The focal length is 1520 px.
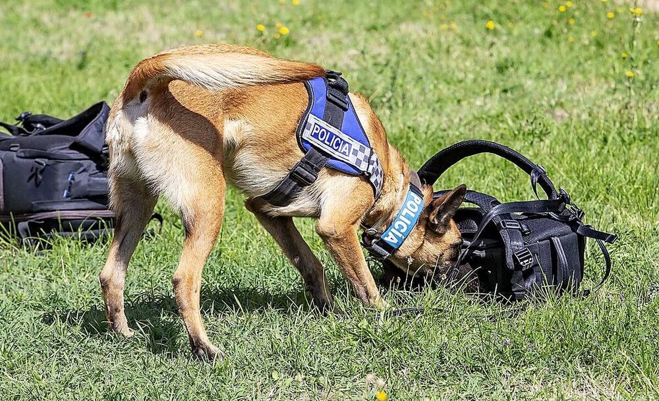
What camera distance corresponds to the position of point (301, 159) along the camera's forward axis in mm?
7234

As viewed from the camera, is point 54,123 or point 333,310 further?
point 54,123

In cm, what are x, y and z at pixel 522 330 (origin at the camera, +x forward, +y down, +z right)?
(679, 58, 86)

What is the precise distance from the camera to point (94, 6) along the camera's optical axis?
21.2 metres

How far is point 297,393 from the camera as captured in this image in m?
6.31

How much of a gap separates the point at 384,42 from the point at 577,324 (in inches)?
401

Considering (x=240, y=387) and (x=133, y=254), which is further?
(x=133, y=254)

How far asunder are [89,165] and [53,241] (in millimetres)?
589

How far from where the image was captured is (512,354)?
21.4 feet

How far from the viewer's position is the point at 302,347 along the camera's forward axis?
6.72m

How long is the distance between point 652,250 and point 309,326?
2.16m

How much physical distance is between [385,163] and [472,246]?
2.02 feet

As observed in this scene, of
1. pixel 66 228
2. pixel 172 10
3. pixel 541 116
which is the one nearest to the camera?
pixel 66 228

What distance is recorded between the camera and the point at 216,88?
625 centimetres

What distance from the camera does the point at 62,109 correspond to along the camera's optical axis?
46.3 feet

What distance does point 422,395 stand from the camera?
20.1ft

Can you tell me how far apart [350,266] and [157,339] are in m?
1.01

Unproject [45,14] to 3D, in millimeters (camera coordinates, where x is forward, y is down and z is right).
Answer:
(20922, -2559, -3914)

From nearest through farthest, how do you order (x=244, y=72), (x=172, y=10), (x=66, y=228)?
1. (x=244, y=72)
2. (x=66, y=228)
3. (x=172, y=10)

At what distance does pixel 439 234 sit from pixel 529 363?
1.68m

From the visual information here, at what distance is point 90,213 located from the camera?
948 cm

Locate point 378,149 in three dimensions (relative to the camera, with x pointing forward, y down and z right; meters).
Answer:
(7.71, -0.26, 0.25)
